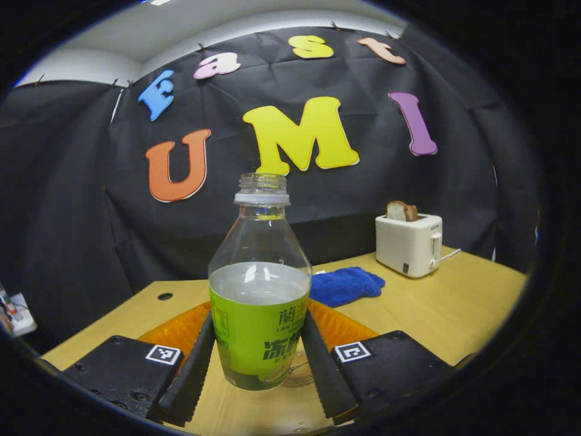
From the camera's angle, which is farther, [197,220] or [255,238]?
[197,220]

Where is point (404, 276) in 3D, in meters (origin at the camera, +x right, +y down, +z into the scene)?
(0.310, 0.168, 0.421)

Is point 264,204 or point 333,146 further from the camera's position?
point 333,146

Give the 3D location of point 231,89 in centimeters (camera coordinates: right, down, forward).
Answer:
(-18.9, -54.7, 53.5)

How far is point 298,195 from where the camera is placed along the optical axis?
559 millimetres

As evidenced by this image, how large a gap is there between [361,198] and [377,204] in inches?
2.51

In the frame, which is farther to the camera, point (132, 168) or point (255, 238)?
point (132, 168)

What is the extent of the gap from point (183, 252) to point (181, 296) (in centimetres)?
19.6

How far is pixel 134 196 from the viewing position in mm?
550

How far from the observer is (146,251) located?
58.4cm

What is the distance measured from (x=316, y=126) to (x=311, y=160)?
5.21 inches

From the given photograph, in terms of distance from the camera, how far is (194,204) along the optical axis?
1.837ft

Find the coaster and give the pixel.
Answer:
(299, 370)

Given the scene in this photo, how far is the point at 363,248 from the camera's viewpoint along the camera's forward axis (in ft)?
1.999

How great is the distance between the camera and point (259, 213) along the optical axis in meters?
0.100

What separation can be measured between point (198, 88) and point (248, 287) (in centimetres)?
86.6

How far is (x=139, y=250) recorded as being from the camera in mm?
579

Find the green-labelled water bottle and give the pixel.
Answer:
(258,290)

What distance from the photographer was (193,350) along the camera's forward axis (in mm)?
65
